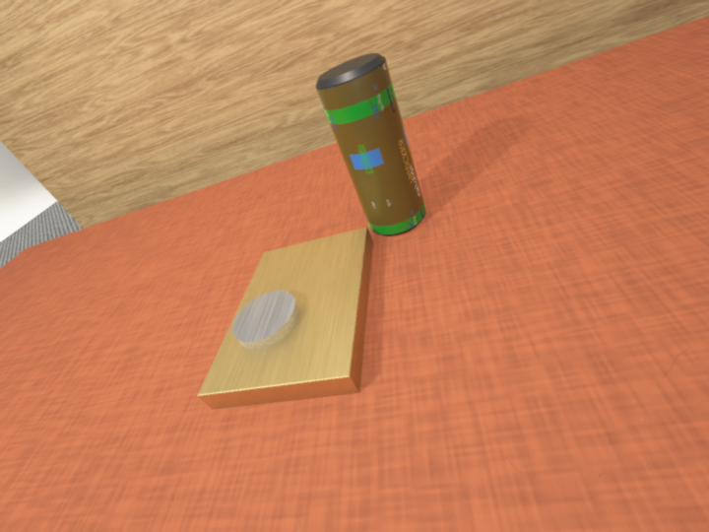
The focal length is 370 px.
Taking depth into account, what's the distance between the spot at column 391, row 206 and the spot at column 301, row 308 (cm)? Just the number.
11.0
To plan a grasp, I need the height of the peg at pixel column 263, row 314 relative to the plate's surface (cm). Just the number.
0.8
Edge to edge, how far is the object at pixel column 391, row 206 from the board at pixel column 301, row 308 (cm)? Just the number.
0.7
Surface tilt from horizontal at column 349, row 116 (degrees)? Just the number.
90
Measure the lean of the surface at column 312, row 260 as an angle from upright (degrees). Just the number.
90
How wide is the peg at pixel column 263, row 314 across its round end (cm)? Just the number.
4.8
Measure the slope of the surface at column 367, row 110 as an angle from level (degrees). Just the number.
90
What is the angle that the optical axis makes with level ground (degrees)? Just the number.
35
